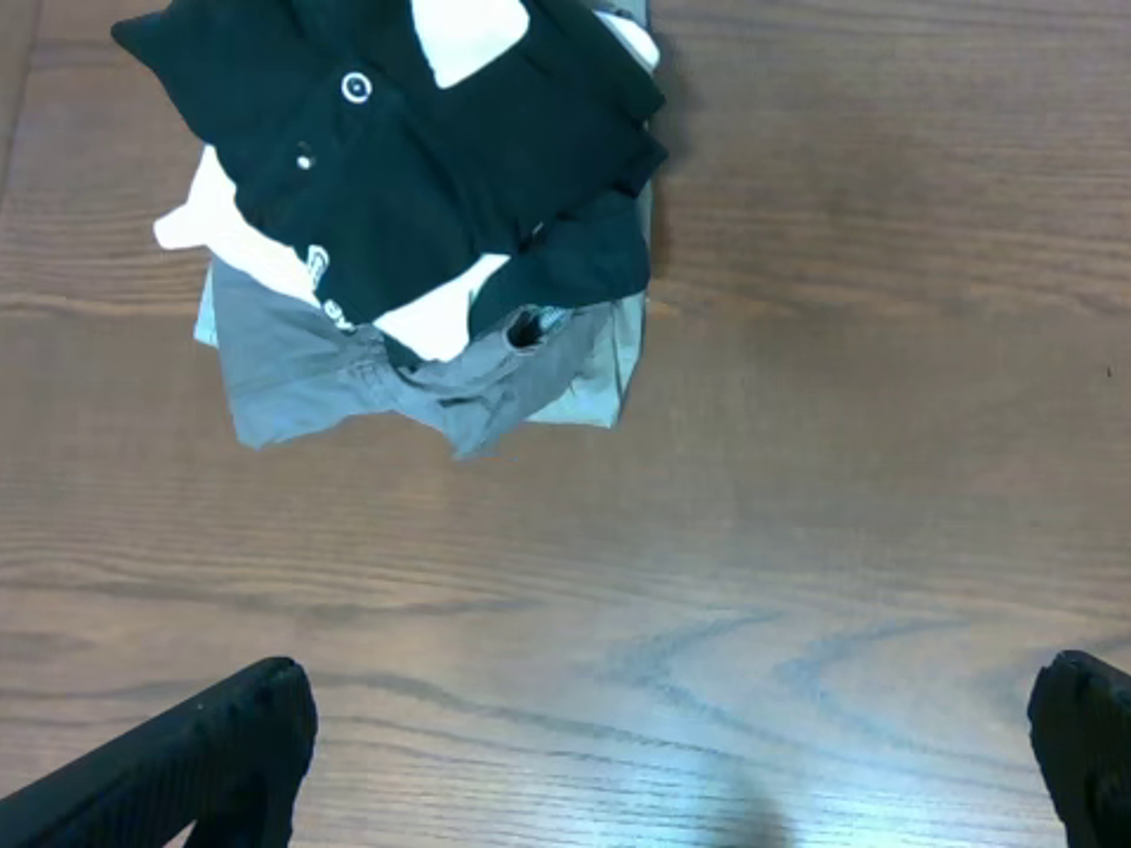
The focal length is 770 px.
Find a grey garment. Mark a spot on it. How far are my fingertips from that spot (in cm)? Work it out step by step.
Where the fingertips would meet: pixel (666, 695), depth ≈ 9.5 cm
Grey garment: pixel (309, 375), depth ≈ 43.4 cm
Forward = object depth − fingertip depth = 43.4 − 9.5 = 33.9 cm
Right of the fingertips ≈ -20.6 cm
Down from the fingertips ≈ -6.2 cm
Straight-line distance = √(forward² + right² + down²) = √(33.9² + (-20.6)² + (-6.2)²) = 40.1 cm
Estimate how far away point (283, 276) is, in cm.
41.6
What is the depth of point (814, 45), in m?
0.51
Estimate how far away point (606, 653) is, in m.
0.46
